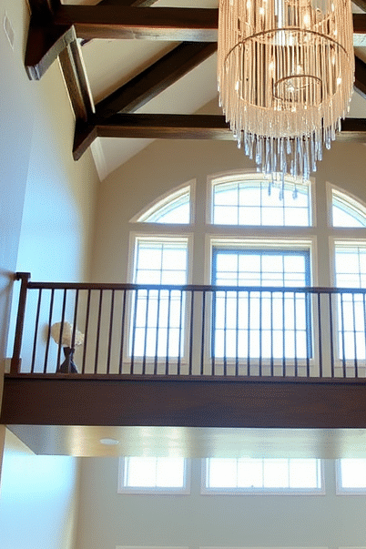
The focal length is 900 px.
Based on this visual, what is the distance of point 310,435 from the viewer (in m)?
7.35

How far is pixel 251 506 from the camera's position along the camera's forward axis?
10285 mm

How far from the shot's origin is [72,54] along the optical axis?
9.33 m

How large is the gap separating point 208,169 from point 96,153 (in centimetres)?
150

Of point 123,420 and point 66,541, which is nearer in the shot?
point 123,420

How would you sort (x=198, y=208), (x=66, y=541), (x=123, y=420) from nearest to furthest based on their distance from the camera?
(x=123, y=420) < (x=66, y=541) < (x=198, y=208)

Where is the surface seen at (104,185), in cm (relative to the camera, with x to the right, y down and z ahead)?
(-100, -114, 1196)

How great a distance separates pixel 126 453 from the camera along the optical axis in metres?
8.15

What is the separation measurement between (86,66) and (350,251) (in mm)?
4047

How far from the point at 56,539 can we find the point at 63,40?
4.90 metres

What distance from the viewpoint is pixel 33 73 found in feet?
27.2

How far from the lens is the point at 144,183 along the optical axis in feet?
39.1

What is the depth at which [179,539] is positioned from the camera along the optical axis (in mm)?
10193

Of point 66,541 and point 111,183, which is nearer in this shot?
point 66,541

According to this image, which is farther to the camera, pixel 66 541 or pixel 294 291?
pixel 66 541

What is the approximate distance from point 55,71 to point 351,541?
19.9 feet

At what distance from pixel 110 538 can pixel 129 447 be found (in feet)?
9.15

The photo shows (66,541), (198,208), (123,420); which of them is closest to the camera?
(123,420)

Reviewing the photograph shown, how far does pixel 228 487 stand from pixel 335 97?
5.92 m

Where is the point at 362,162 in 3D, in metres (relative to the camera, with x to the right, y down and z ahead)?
(2.38, -1.47, 11.86)

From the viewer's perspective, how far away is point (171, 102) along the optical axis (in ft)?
37.6

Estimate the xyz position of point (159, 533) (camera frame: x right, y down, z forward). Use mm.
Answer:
(-271, 2997, 10237)

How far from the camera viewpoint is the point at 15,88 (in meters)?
7.79
